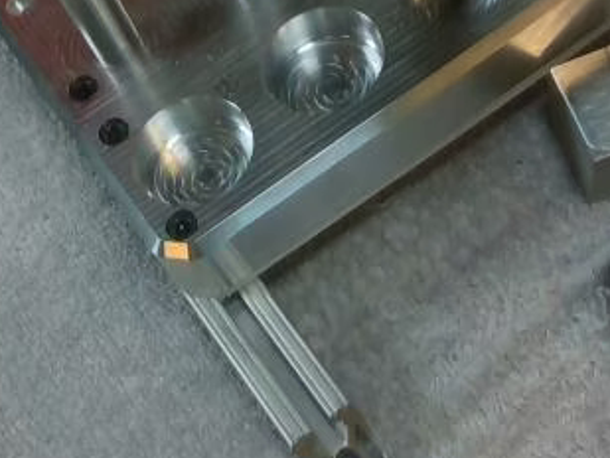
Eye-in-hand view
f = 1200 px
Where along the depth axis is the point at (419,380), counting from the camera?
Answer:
approximately 40.3 centimeters
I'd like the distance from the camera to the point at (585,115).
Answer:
approximately 40.3 centimeters
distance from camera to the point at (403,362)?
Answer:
approximately 40.7 centimeters
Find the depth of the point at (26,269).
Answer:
approximately 45.8 centimeters
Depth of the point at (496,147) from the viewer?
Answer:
approximately 43.9 centimeters
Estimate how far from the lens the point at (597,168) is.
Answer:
approximately 40.0 centimeters
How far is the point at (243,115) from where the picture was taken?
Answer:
approximately 39.9 centimeters
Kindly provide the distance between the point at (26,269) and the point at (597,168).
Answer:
approximately 21.3 centimeters
